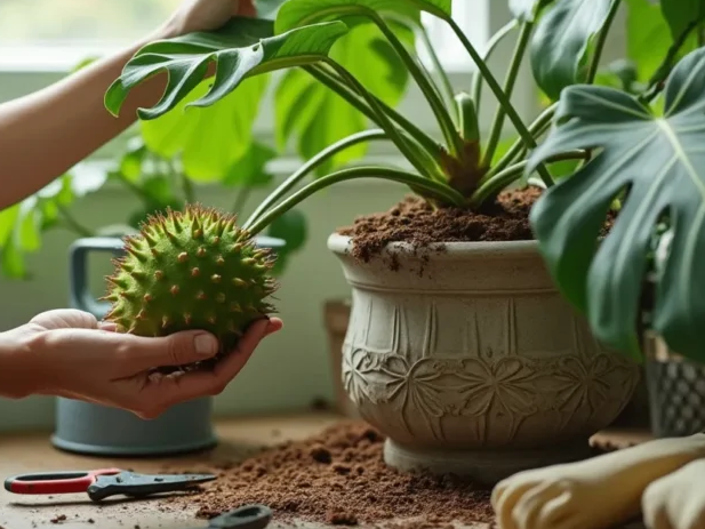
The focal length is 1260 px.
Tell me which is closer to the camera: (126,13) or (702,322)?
(702,322)

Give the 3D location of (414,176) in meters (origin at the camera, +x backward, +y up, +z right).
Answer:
(-1.22, 0.08, 0.06)

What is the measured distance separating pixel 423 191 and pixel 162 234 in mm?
295

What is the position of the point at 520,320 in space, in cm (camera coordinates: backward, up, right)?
(-118, -5, 16)

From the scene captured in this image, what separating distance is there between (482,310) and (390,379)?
0.37 ft

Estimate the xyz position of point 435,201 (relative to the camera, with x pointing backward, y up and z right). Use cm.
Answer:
(-127, 6, 8)

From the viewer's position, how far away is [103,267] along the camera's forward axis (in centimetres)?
172

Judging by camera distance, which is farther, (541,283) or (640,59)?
(640,59)

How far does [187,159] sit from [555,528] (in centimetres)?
77

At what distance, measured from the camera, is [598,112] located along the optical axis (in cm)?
100

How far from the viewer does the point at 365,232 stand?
1232 mm

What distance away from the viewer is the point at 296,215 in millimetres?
1704

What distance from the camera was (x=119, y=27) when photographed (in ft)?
6.31

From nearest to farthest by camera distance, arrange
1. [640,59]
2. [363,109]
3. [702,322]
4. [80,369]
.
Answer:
1. [702,322]
2. [80,369]
3. [363,109]
4. [640,59]

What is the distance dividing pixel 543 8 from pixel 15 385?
71cm

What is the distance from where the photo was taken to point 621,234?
89cm

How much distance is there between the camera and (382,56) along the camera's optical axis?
1545 millimetres

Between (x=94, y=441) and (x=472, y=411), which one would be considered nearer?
(x=472, y=411)

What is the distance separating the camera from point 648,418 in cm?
165

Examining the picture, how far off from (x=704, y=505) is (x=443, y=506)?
0.28 meters

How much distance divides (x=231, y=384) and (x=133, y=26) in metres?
0.57

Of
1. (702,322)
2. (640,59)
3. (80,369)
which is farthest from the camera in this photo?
(640,59)

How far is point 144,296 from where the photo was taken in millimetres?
1070
